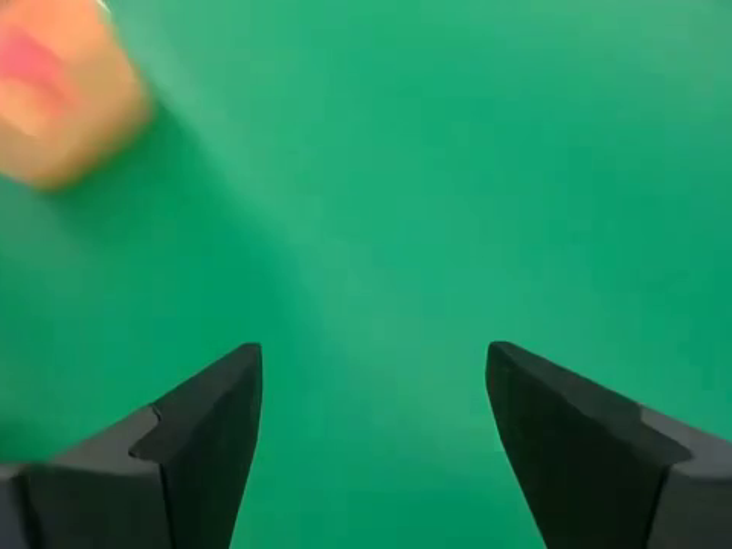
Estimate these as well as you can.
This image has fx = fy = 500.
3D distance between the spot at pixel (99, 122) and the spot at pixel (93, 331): 14.4 centimeters.
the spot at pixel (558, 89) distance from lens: 31.6 centimeters.
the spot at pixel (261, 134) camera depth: 35.0 centimeters.
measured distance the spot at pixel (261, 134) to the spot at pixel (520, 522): 28.3 centimeters.
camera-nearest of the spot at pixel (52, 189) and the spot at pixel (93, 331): The spot at pixel (93, 331).
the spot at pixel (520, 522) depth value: 21.5 centimeters.
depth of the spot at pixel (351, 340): 26.7 centimeters.
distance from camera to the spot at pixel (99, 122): 32.7 centimeters.
